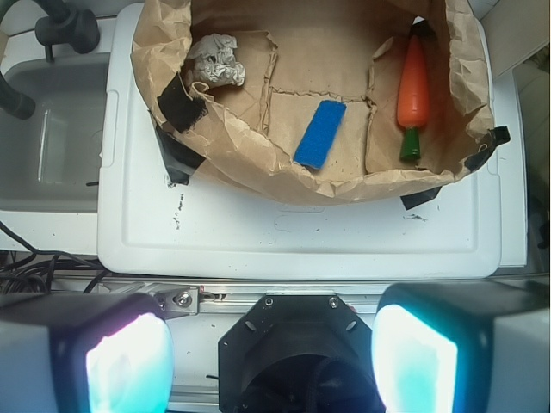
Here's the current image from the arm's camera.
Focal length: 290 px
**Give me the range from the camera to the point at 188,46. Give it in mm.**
Somewhere near 189 mm.

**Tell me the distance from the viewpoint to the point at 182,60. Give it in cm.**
Looks like 18 cm.

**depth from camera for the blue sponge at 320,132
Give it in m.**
Approximately 0.27 m.

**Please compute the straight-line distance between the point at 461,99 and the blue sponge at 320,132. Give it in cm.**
Estimated: 12 cm.

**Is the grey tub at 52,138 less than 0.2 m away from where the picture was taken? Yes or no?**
No.

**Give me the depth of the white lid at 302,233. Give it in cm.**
28 cm or so.

